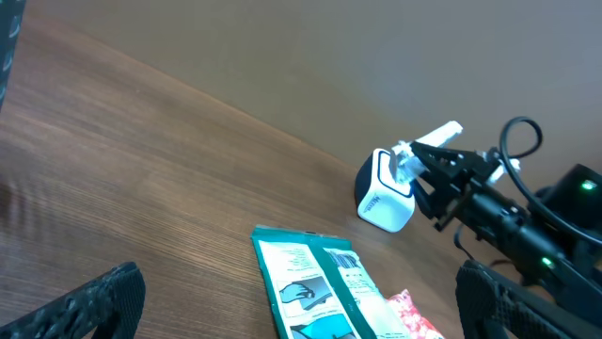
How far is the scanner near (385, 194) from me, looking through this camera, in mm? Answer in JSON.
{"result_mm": 486}
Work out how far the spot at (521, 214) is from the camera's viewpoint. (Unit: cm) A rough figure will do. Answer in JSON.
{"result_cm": 34}
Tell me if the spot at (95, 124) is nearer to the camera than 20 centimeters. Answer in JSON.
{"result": false}
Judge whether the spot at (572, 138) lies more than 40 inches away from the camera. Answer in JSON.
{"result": false}
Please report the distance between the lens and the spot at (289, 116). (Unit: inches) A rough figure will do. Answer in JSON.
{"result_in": 24}
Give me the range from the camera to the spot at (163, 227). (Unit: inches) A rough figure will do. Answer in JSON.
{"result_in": 12}
